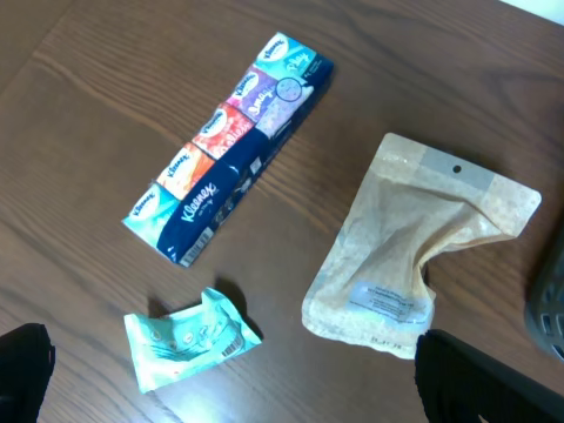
(1) How should the gripper move sideways to get away from the crumpled teal packet: to the left or to the right?
Solution: Right
(2) Does the distance between the Kleenex pack and the gripper's forward line exceed 2 cm? True or false?
Solution: True
(3) Vertically in the frame, which direction is the Kleenex pack from the crumpled teal packet: down or up?
Solution: Up
